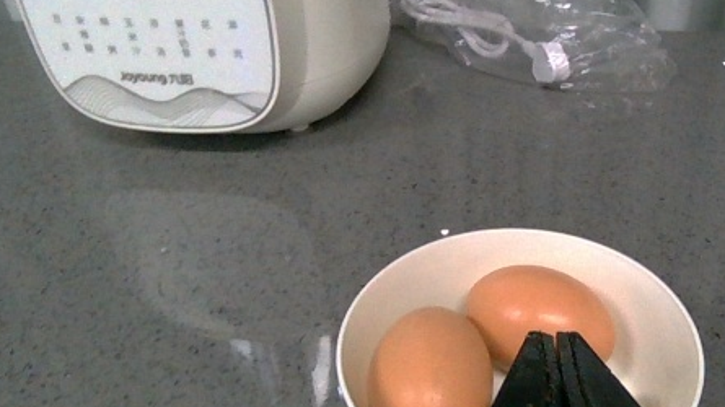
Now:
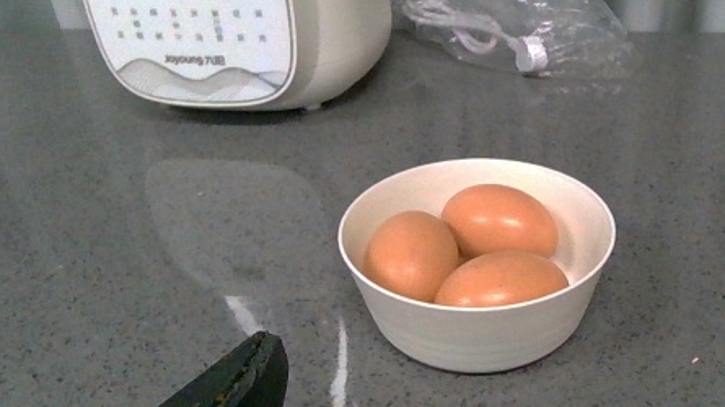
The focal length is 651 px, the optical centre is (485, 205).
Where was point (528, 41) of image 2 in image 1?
[548, 48]
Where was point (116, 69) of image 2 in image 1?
[62, 86]
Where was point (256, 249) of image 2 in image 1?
[230, 334]
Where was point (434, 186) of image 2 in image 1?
[454, 268]
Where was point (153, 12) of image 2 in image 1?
[104, 20]
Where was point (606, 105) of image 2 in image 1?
[640, 126]
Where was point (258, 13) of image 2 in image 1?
[232, 24]
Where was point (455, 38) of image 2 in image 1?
[462, 40]
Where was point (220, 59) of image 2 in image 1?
[187, 78]
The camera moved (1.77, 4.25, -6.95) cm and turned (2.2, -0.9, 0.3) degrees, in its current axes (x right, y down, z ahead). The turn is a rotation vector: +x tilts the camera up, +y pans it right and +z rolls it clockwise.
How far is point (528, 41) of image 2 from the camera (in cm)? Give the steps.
Same point in image 1: (548, 48)
Lens distortion: small
With the camera's turn undone = (548, 48) rotated by (-2.2, 0.9, -0.3) degrees = (557, 74)
Shift in y = 74 - 41 = 33 px
Pixels from centre = 74 - 205 = -131 px
Depth = (focal length · move down - pixels from centre · move ahead) / shift = (651 · 4.25 - (-131) · (-6.95)) / 33 = (2766.75 - 910.45) / 33 = 1856.3 / 33 = 56.3 cm
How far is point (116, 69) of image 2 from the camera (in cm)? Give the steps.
Same point in image 1: (62, 86)
Lens distortion: small
With the camera's turn undone = (62, 86) rotated by (-2.2, 0.9, -0.3) degrees = (78, 115)
Shift in y = 115 - 69 = 46 px
Pixels from centre = 115 - 205 = -90 px
Depth = (focal length · move down - pixels from centre · move ahead) / shift = (651 · 4.25 - (-90) · (-6.95)) / 46 = (2766.75 - 625.5) / 46 = 2141.25 / 46 = 46.5 cm
